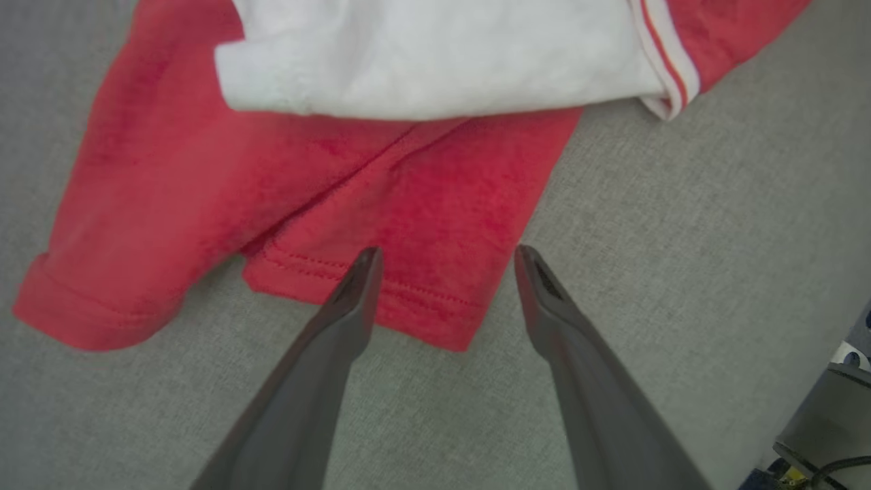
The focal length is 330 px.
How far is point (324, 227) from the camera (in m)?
0.119
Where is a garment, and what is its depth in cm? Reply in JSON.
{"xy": [207, 181], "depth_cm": 10.7}
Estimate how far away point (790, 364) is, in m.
0.145
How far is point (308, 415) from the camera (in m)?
0.060
